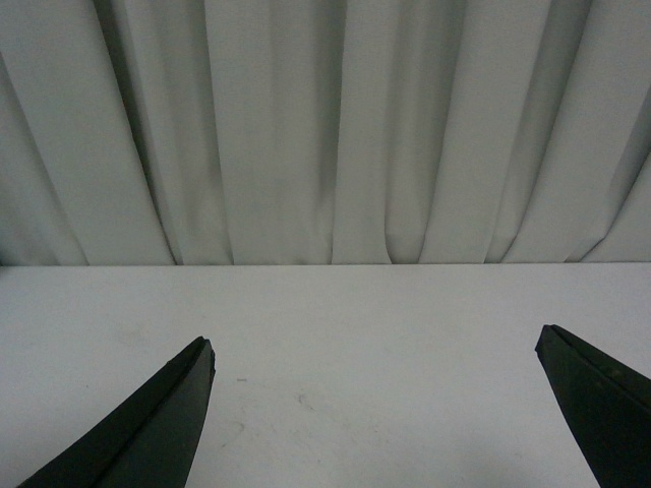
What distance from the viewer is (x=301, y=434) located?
365 mm

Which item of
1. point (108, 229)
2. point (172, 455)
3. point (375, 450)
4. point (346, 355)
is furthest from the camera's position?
point (108, 229)

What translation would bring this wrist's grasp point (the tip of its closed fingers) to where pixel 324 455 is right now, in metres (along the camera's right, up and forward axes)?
(-0.009, -0.157, 0.248)

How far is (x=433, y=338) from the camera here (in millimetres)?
471

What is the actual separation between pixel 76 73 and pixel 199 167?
0.159 meters

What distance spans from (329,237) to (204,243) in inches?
6.97

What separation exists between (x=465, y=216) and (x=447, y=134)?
11.8cm

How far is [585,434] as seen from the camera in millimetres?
83

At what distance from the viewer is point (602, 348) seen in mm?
456

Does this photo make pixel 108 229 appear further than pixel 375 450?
Yes

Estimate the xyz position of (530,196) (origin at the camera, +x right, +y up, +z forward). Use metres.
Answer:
(0.266, 0.068, 0.524)

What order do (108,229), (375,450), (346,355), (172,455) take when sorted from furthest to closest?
(108,229), (346,355), (375,450), (172,455)

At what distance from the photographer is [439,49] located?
17.11 inches

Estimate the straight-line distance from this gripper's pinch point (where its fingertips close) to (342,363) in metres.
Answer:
0.355

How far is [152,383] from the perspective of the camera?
83 mm

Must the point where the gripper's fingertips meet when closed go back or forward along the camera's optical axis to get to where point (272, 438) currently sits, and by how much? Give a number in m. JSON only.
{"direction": "forward", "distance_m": 0.262}

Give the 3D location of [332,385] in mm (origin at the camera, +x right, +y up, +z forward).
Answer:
(6, -140, 414)

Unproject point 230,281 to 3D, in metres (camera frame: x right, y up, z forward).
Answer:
(-0.134, -0.045, 0.568)

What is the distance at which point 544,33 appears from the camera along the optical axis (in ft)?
1.381

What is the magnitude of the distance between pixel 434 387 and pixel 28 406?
0.404m

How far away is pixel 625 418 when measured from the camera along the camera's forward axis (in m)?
0.071

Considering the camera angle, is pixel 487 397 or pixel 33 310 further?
pixel 33 310

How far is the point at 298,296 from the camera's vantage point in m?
0.539

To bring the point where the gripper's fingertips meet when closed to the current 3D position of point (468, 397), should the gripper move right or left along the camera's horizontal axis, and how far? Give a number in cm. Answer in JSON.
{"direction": "right", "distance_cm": 13.3}

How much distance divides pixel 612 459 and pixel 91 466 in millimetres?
93

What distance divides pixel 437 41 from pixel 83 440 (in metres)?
0.470
